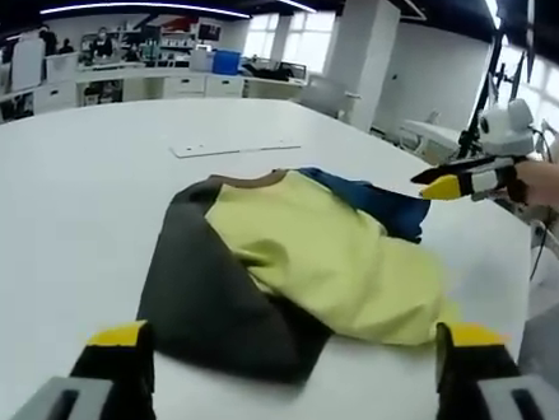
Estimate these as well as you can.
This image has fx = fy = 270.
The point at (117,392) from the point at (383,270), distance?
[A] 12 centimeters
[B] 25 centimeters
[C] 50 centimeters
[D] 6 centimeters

B

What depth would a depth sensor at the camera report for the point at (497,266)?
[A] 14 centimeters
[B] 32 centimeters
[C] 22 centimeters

B

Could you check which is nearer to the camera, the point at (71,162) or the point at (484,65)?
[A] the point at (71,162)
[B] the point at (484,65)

A

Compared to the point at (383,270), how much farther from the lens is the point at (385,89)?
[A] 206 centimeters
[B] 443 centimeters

B

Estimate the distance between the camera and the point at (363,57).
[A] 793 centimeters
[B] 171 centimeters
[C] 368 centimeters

C

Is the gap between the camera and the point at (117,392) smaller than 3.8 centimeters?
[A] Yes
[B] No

B

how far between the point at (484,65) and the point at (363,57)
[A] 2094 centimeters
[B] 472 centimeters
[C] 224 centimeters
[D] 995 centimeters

C

